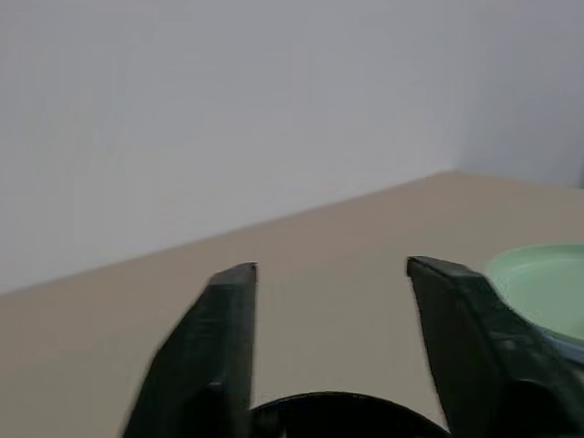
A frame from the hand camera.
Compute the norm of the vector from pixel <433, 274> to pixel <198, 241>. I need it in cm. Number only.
51.6

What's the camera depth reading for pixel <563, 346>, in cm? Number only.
29.1

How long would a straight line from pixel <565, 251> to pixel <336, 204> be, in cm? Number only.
35.1

